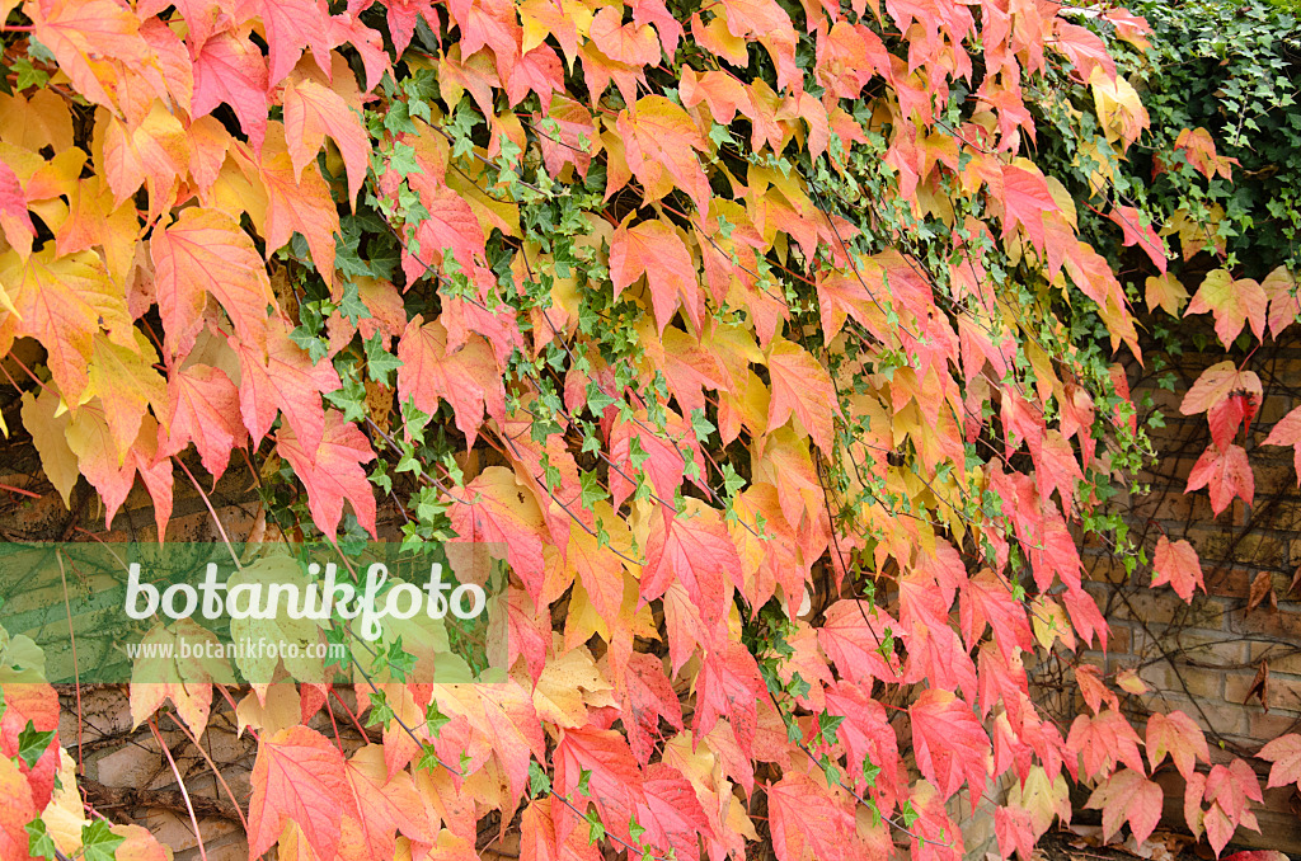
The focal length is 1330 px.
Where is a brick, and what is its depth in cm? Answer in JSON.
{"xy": [1172, 610], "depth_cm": 241.9}
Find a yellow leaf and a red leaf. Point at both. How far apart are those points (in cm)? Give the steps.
Yellow leaf: pixel (125, 385), depth: about 100.1 cm
Red leaf: pixel (212, 273), depth: about 100.5 cm
Offset in the image plane: about 10.6 cm
Depth offset = 100.5 - 100.1 = 0.4 cm
Distance = sqrt(offset in the image plane^2 + depth offset^2) = sqrt(10.6^2 + 0.4^2) = 10.6 cm
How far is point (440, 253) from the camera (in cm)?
116.8
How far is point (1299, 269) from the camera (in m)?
2.126
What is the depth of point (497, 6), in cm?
118.9
